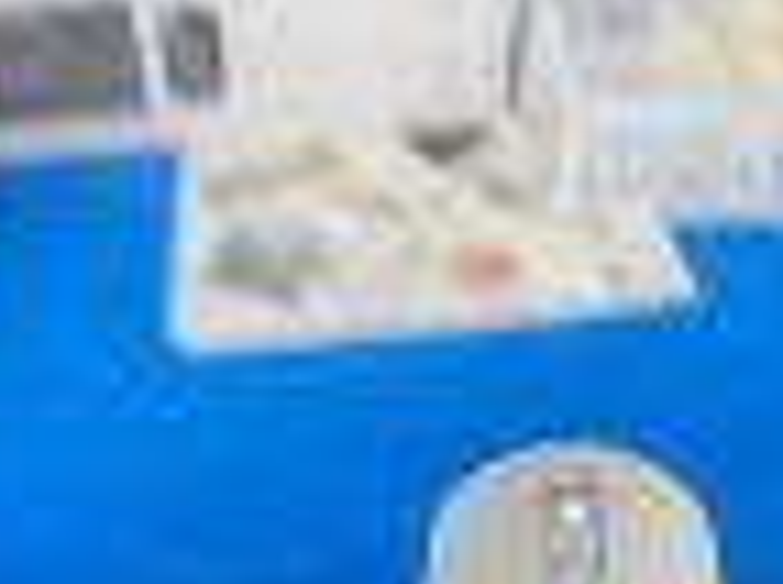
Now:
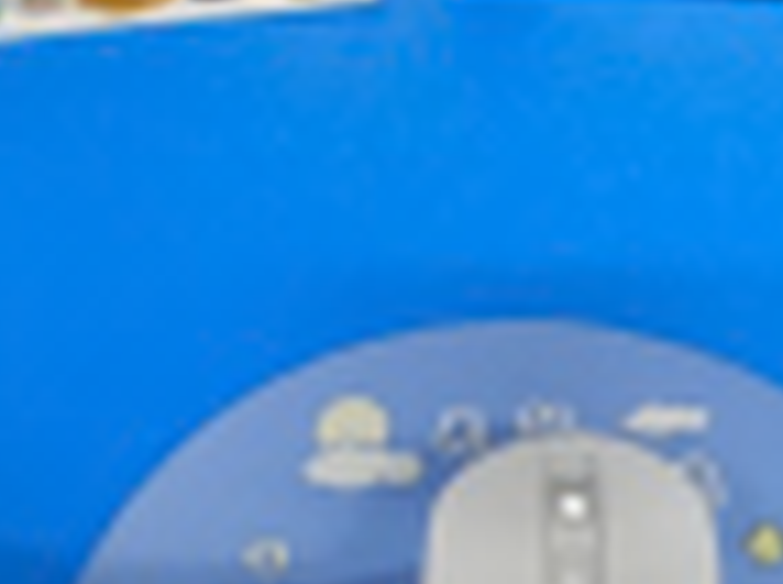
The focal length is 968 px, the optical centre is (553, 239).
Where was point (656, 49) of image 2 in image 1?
out of view
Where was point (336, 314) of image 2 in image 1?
out of view
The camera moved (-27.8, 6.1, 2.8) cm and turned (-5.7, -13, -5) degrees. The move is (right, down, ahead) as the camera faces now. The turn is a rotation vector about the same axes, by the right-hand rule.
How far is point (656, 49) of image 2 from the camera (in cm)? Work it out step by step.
Same point in image 1: out of view, so can't triangulate
Estimated depth ≈ 34.5 cm
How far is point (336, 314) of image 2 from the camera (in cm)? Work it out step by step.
Same point in image 1: out of view, so can't triangulate
Estimated depth ≈ 26.4 cm
